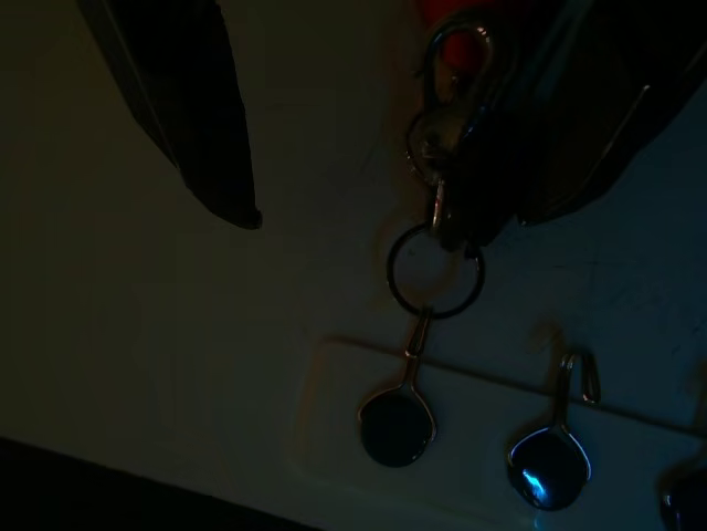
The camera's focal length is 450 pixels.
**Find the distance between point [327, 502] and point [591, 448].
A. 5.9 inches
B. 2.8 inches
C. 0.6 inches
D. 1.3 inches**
B. 2.8 inches

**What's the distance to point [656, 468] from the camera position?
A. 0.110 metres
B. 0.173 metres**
A. 0.110 metres

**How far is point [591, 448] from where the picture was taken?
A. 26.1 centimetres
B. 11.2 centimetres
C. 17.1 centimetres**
B. 11.2 centimetres

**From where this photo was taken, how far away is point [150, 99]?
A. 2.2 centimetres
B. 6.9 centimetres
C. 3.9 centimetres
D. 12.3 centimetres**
B. 6.9 centimetres

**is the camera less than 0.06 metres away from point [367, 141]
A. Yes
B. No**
B. No

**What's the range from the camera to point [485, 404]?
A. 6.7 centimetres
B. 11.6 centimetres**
B. 11.6 centimetres

